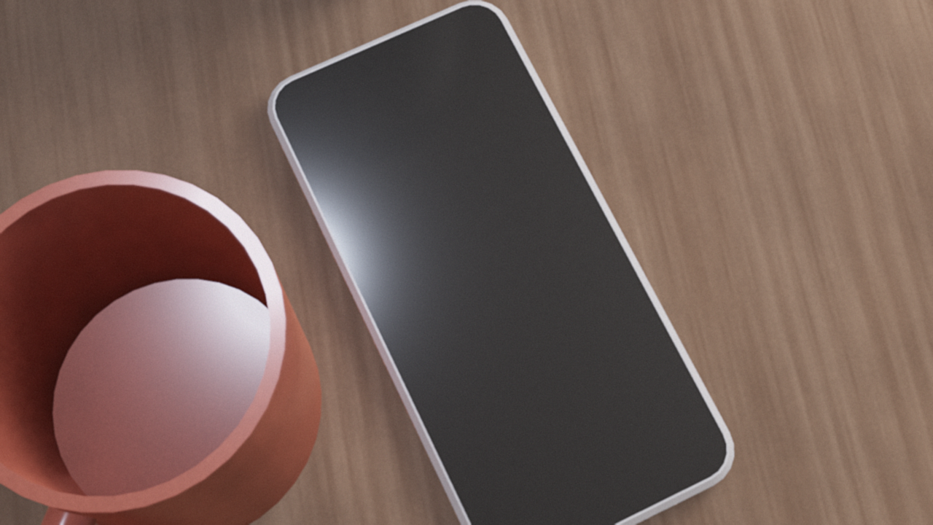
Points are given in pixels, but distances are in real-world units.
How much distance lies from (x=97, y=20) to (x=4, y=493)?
128mm

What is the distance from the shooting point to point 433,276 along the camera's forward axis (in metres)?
0.341

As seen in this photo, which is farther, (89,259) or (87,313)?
(87,313)

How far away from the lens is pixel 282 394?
0.898 ft

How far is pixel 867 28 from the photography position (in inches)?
14.56

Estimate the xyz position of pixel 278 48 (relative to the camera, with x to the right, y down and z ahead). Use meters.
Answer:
(-0.051, -0.058, 0.367)

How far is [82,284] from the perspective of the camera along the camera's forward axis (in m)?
0.320

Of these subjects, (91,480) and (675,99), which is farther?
(675,99)

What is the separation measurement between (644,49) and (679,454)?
0.364 feet

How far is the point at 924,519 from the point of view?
333 mm

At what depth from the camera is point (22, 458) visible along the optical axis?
0.944 ft

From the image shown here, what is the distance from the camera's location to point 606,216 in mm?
346

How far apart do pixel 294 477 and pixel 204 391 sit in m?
0.031

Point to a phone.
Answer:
(497, 280)

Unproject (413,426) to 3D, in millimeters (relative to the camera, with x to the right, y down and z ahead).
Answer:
(-13, 40, 337)

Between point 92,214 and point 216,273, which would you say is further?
point 216,273

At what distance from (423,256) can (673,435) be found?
0.249 feet

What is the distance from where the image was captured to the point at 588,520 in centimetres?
32.4
